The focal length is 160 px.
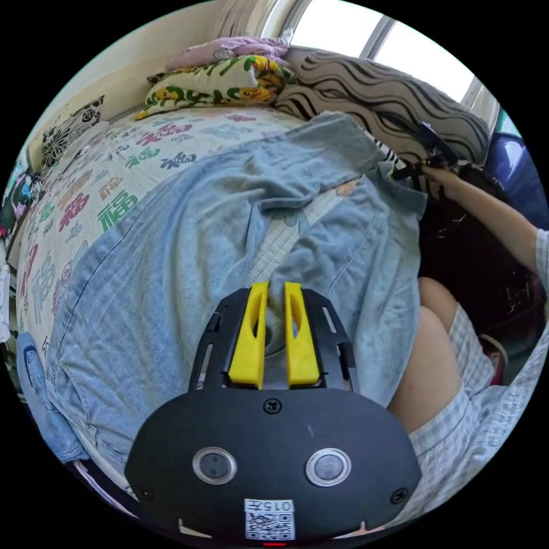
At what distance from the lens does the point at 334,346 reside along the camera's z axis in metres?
0.072

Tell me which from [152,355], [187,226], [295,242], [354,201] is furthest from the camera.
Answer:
[354,201]

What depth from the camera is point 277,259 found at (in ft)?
0.717

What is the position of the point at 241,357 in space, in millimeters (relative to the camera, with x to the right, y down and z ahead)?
(-17, 36, 68)

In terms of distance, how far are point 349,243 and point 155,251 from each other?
29.0 cm

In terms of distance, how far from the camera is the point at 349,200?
0.310 metres

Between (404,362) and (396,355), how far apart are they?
15 mm

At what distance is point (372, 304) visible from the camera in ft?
0.667

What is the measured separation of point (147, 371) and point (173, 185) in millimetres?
262

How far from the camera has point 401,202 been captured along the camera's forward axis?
0.332 metres

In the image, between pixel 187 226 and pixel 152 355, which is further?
pixel 187 226

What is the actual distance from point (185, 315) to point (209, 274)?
1.92 inches

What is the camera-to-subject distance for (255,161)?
11.25 inches

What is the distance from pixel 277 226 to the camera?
0.239 metres

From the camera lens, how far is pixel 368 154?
1.150 feet

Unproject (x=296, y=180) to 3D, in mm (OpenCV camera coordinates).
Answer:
(40, -205, 292)

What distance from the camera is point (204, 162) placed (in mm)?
237

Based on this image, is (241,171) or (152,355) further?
(241,171)

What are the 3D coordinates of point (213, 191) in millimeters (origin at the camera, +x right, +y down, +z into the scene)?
(-97, -135, 211)

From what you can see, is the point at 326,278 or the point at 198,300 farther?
the point at 326,278

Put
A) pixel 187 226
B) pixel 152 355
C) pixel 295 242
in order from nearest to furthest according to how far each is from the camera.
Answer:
pixel 152 355 → pixel 187 226 → pixel 295 242

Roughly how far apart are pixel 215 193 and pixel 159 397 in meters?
0.275

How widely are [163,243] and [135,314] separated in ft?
0.299
